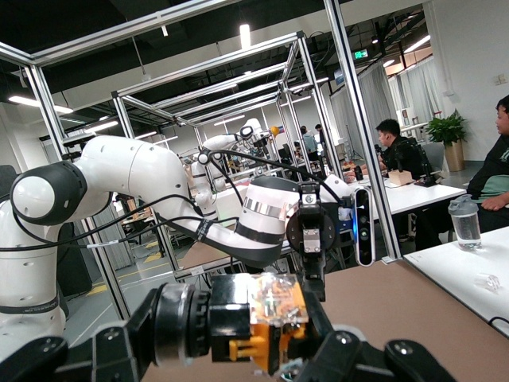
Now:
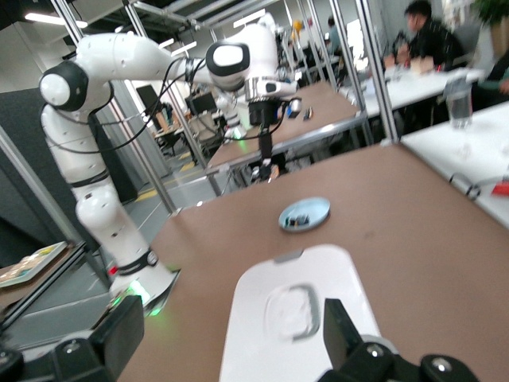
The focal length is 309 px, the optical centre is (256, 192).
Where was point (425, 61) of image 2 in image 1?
[403, 175]
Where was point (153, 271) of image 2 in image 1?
out of view
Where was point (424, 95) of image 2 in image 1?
[408, 207]
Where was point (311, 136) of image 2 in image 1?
hidden
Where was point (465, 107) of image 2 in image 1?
[473, 228]
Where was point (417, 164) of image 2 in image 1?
[436, 293]
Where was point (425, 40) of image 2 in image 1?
[402, 156]
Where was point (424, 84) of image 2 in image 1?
[406, 196]
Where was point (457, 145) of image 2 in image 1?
[479, 273]
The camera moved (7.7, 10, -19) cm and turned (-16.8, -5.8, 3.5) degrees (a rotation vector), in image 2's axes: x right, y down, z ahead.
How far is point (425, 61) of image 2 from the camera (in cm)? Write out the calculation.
In image 1: (403, 175)
Lens distortion: small
Corrected for the turn = (403, 175) rotated by (16.8, 5.8, -3.5) degrees = (451, 64)
Shift in x = 451 − 425 = 26 px
Pixels from centre = 451 − 256 = 195 px
Depth = (focal length × move right − pixels from centre × move ahead) / shift = (309 × 7.7 − 195 × (-19)) / 26 = (2379.3 − (-3705)) / 26 = 6084.3 / 26 = 234.0 cm
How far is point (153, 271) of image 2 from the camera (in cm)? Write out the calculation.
In image 1: out of view, so can't triangulate
Depth ≈ 98.1 cm
